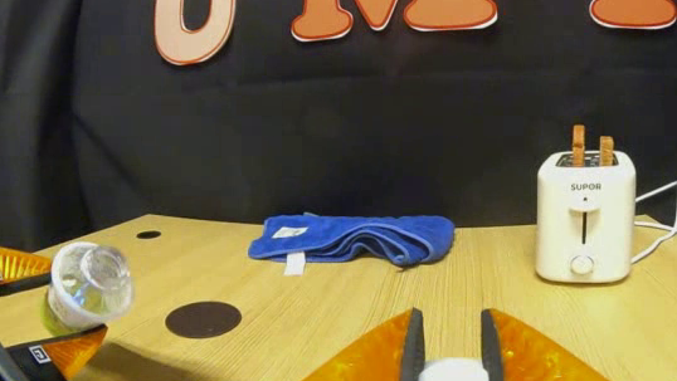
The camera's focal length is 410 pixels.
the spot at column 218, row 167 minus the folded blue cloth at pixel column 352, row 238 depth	21.1 centimetres
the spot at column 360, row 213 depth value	77.8 centimetres
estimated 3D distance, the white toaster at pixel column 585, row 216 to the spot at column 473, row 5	42.6 centimetres
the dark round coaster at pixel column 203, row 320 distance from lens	47.6 centimetres
